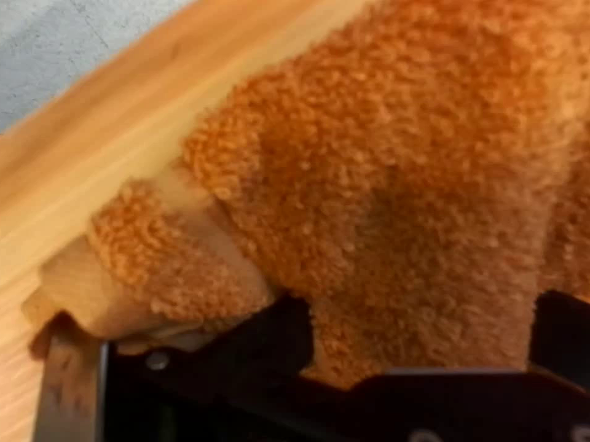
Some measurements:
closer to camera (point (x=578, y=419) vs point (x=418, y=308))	Point (x=578, y=419).
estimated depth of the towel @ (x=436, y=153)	9.9 cm.
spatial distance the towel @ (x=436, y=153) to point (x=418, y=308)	4.0 cm.
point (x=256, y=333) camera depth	10.7 cm.
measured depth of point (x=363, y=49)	9.9 cm.
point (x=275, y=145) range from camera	10.7 cm.
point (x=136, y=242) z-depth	10.7 cm.
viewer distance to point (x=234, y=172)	11.0 cm.
